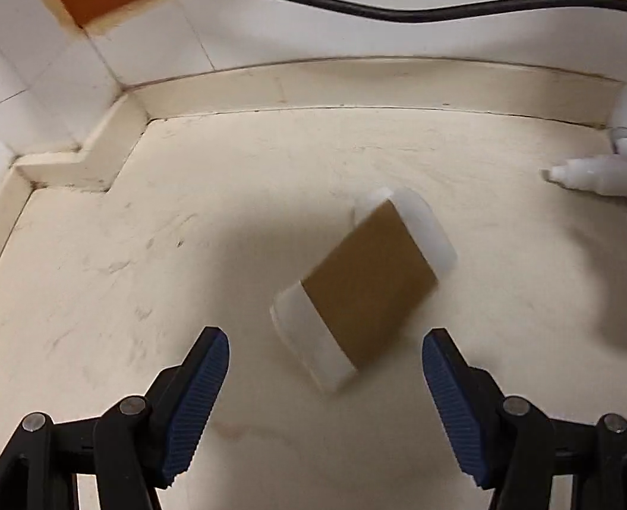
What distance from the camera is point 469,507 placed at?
14.6cm

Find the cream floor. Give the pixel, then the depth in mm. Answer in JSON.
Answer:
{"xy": [100, 247], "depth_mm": 286}

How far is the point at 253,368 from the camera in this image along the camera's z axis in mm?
210

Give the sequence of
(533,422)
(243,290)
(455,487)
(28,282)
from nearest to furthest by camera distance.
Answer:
1. (533,422)
2. (455,487)
3. (243,290)
4. (28,282)

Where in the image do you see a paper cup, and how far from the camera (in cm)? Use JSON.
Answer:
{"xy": [364, 286], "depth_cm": 17.7}

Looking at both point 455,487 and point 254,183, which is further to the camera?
point 254,183

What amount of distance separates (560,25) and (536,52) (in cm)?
2.8

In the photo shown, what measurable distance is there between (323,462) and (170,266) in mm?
171

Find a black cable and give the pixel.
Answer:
(397, 12)

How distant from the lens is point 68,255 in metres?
0.295

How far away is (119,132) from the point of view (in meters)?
0.315

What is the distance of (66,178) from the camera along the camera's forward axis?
0.315m

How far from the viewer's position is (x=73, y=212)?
1.039ft

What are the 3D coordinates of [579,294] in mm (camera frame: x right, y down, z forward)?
(157, 26, 174)

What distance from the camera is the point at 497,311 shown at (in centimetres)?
18.6

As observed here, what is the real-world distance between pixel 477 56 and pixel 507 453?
23.8 cm

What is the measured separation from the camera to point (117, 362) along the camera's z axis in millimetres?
234

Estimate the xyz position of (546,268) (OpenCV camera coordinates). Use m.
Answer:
(0.138, 0.010, 0.186)

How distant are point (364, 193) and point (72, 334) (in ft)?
0.861

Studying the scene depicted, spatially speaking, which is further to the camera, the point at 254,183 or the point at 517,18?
the point at 254,183
